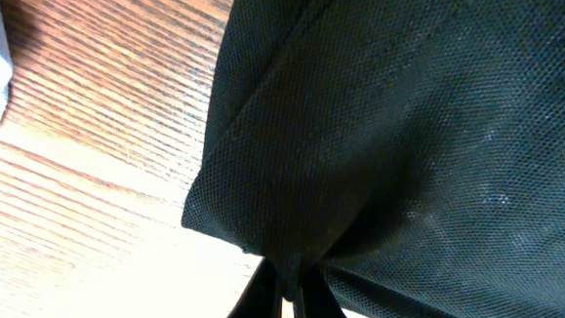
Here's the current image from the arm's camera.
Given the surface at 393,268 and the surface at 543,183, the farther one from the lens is the surface at 393,268.
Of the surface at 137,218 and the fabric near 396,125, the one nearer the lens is the fabric near 396,125.
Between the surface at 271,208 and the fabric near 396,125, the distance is 4.4 centimeters.
